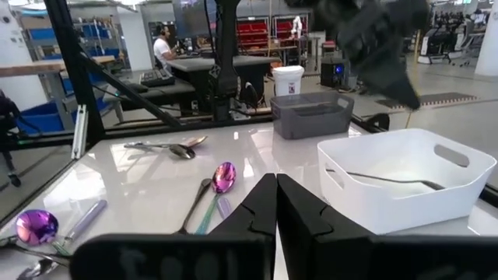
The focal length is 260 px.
**In this wrist-cam shot, is the black spoon seen at (x=206, y=182) right of the fingers? Answer yes or no.**
no

**How much left-right adjustment before the fingers are lined up with the teal handle seen at (x=205, y=224)? Round it.**
left: 8cm

**Q: how far are the fingertips from the silver spoon seen at (x=43, y=267)? Round it.**
34cm

